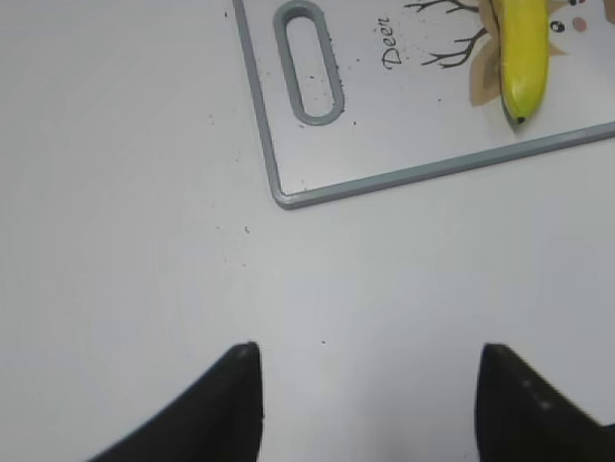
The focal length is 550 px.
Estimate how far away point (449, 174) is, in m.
0.39
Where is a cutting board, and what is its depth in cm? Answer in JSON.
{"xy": [374, 82], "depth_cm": 40.7}
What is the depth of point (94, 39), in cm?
43.0
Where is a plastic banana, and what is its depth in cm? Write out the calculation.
Position in the image: (520, 7)
Endpoints: (502, 56), (548, 49)
Size in the image = √((548 − 502)² + (56 − 49)²) = 47 px
Actual size ≈ 3.1 cm
Depth = focal length × actual size / size in the image = 550 × 3.1 / 47 = 36.3 cm
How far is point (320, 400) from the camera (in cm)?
36.0
